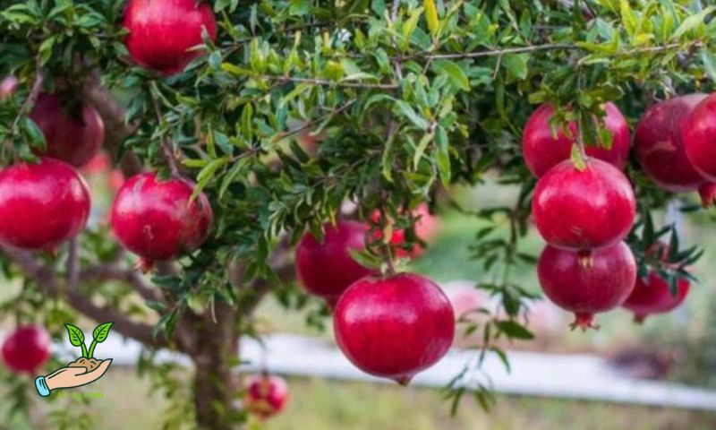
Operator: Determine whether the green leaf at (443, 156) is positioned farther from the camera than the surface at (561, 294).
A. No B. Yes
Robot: A. No
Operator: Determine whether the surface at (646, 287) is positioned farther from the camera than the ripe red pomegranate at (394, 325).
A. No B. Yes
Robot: B. Yes
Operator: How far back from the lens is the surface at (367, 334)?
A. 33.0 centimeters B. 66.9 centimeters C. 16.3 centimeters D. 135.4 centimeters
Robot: D. 135.4 centimeters
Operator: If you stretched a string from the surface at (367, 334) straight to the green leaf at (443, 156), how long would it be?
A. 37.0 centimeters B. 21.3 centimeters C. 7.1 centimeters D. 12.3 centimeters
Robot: B. 21.3 centimeters
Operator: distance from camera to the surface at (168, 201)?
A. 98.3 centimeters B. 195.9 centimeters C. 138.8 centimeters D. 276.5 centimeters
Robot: C. 138.8 centimeters
